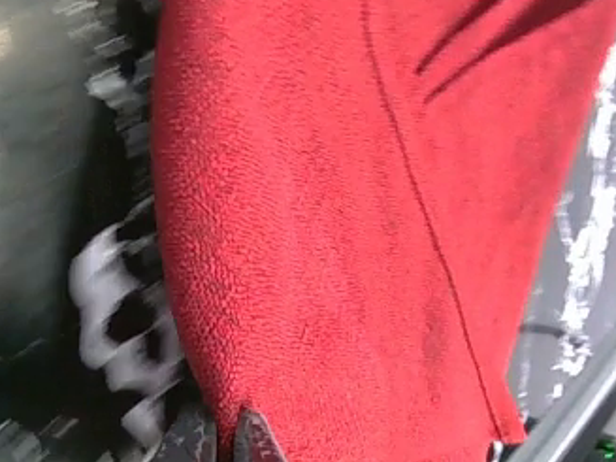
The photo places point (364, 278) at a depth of 208 millimeters.
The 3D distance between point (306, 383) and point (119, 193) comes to 65 millimeters.
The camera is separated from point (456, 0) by 236 millimeters.
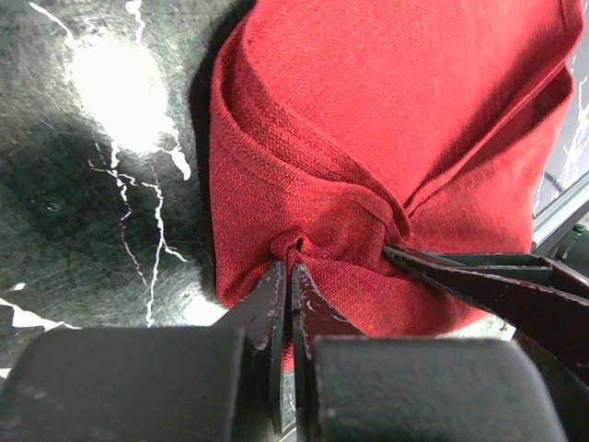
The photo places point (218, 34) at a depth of 112 millimeters.
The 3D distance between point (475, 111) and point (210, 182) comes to 165 millimeters.
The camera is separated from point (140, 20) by 98 millimeters.
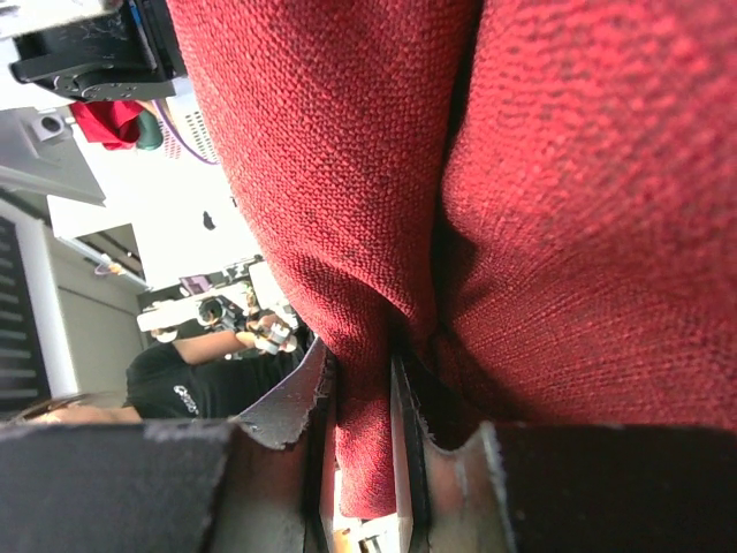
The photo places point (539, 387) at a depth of 85 millimeters.
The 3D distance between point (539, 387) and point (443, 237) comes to 37 millimeters.
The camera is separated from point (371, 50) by 67 millimeters.
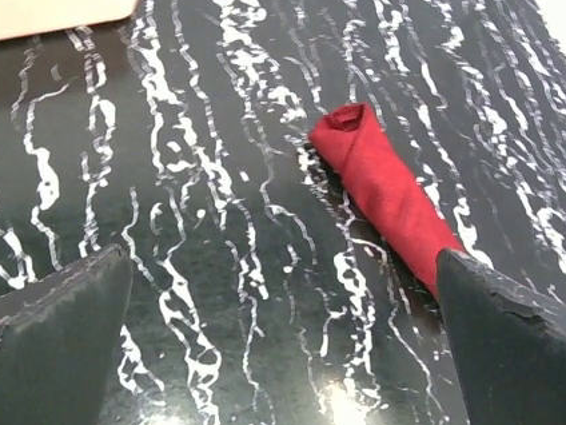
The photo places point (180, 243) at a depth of 433 millimeters.
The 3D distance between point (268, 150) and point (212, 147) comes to 57 millimeters.
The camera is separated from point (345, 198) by 522 millimeters.
